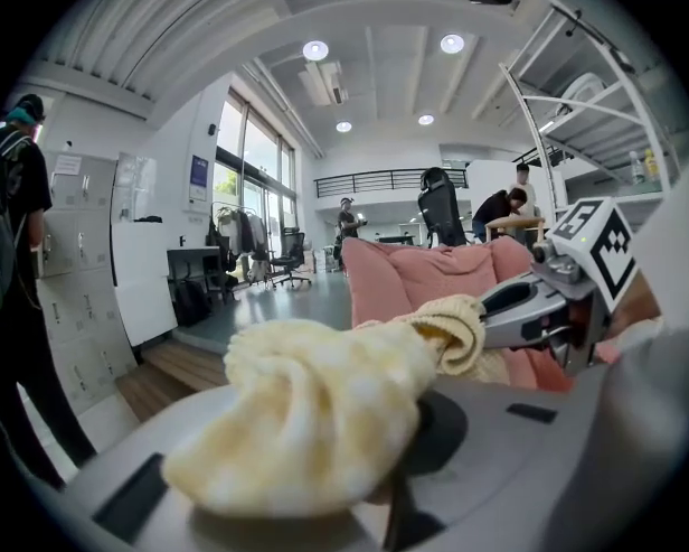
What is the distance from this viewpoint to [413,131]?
16.662ft

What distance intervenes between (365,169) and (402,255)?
696.2 centimetres

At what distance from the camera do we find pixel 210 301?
2.063m

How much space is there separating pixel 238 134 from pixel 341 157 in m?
4.281

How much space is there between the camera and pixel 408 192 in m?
5.850

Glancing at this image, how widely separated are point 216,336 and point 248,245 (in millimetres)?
2001

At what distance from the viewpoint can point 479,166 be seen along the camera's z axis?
4.180 meters

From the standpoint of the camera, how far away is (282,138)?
14.655ft

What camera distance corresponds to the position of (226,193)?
2769 mm

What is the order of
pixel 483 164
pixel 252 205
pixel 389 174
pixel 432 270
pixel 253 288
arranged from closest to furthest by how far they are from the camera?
1. pixel 432 270
2. pixel 253 288
3. pixel 252 205
4. pixel 483 164
5. pixel 389 174

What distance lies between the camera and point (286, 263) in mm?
2858

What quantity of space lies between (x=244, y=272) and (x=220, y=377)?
9.855ft

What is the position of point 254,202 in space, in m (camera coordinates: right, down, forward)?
(-2.221, -1.809, 3.641)

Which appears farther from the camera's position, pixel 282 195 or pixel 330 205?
pixel 330 205

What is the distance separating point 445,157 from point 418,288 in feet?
26.610

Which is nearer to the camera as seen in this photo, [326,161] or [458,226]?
[458,226]

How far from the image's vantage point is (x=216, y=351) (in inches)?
39.79

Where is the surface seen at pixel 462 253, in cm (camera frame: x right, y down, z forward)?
(34.8, -6.5, 43.1)

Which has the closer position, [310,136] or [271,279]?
[271,279]

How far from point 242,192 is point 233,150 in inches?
37.60

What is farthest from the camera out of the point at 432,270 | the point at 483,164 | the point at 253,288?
the point at 483,164

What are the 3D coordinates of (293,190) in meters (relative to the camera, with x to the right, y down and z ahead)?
(-1.813, -3.010, 5.421)

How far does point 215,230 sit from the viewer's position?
216.3 centimetres
